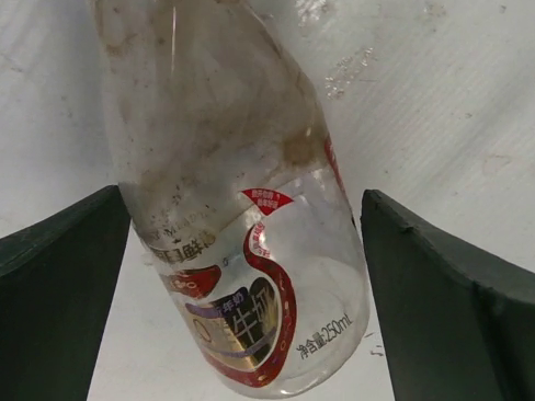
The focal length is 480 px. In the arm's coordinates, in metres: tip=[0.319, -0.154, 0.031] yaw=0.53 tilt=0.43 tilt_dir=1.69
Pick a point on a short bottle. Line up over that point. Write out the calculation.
Short bottle: pixel (223, 153)
Spot straight below the gripper: (244, 197)
Error right in the image ≈ -0.009 m
Error up in the image ≈ 0.031 m
Image right, in the arm's axes = (cos(yaw), sin(yaw)) = (cos(0.53), sin(0.53)) = (0.863, 0.506)
Image up, in the arm's axes = (-sin(yaw), cos(yaw)) = (-0.506, 0.863)
Move = error right · image right + error up · image up = -0.009 · (0.863, 0.506) + 0.031 · (-0.506, 0.863) = (-0.023, 0.022) m
New position = tip + move = (0.319, -0.154) + (-0.023, 0.022) = (0.296, -0.132) m
Distance to move = √((-0.023)² + 0.022²) = 0.032 m
Lined up before the move (within 0.02 m)? 0.032 ≥ 0.02, so no
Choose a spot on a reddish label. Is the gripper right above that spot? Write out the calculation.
Reddish label: pixel (268, 198)
Spot straight below the gripper: (244, 197)
Error right in the image ≈ 0.002 m
Error up in the image ≈ 0.019 m
Image right, in the arm's axes = (cos(yaw), sin(yaw)) = (cos(0.53), sin(0.53)) = (0.863, 0.506)
Image up, in the arm's axes = (-sin(yaw), cos(yaw)) = (-0.506, 0.863)
Move = error right · image right + error up · image up = 0.002 · (0.863, 0.506) + 0.019 · (-0.506, 0.863) = (-0.008, 0.017) m
New position = tip + move = (0.319, -0.154) + (-0.008, 0.017) = (0.311, -0.137) m
Distance to move = √((-0.008)² + 0.017²) = 0.019 m
Lined up (within 0.02 m)? 0.019 < 0.02, so yes
